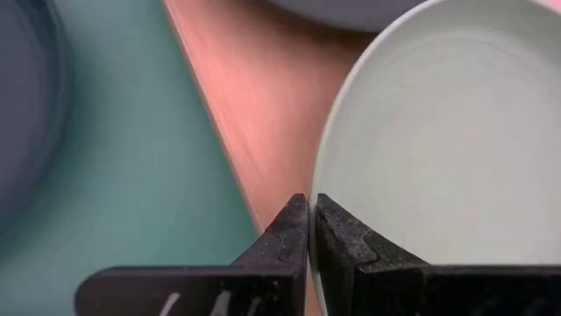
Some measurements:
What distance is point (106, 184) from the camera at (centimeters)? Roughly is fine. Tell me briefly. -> Close to 14cm.
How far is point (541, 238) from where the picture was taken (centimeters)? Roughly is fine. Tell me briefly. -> It's roughly 15cm from the lens.
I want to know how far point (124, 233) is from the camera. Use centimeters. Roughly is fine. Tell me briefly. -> That's 14cm.
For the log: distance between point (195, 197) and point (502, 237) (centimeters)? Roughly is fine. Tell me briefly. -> Estimated: 16cm.
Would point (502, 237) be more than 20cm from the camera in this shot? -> No
